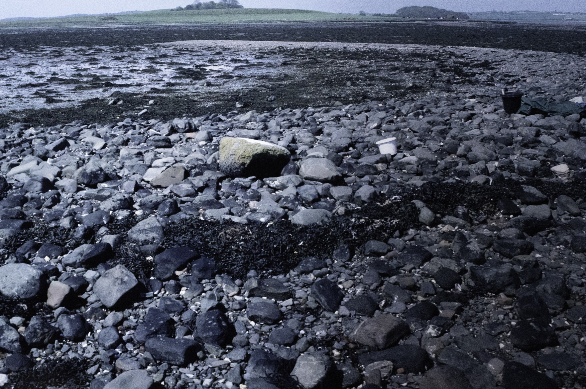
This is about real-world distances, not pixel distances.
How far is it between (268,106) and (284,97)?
4.33ft

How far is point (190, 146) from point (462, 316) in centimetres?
509

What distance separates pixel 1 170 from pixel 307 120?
5.23 metres

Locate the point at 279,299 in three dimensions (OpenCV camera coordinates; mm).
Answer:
(-114, 858, 3659)

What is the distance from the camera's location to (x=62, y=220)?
185 inches

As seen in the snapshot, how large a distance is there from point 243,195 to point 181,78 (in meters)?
11.4

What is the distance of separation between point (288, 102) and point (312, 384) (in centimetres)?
900

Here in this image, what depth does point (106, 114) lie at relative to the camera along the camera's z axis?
10.1m

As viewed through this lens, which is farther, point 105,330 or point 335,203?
point 335,203

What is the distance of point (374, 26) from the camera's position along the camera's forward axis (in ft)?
181

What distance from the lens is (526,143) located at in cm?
675

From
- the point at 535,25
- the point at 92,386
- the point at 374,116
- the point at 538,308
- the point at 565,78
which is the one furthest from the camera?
the point at 535,25

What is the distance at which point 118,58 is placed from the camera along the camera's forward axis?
22628mm

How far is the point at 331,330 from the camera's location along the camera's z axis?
333 centimetres

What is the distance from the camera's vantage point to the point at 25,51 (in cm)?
2825

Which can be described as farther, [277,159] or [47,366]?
[277,159]

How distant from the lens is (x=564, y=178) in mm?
5795

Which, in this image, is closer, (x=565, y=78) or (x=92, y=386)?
(x=92, y=386)

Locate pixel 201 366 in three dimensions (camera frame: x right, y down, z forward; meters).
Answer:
(-0.61, 1.14, 2.97)

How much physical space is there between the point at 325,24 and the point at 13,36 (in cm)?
3780

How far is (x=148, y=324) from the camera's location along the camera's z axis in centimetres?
327

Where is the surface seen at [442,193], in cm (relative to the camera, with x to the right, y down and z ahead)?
(173, -1, 528)

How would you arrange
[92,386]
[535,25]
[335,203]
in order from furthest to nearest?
[535,25]
[335,203]
[92,386]
